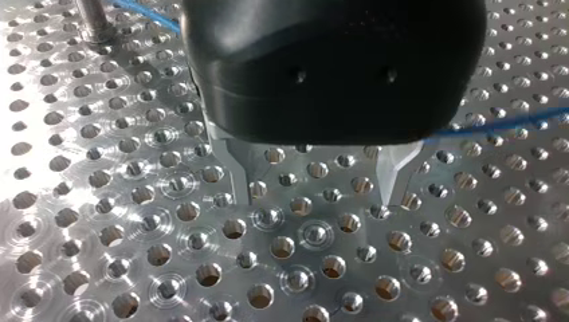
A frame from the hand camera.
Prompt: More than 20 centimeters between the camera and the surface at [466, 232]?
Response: no

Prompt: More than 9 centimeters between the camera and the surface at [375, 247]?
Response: yes

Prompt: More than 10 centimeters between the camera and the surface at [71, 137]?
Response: yes

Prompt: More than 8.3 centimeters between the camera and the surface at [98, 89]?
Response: yes

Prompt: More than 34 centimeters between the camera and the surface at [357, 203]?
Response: no

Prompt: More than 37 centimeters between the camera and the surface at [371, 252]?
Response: no

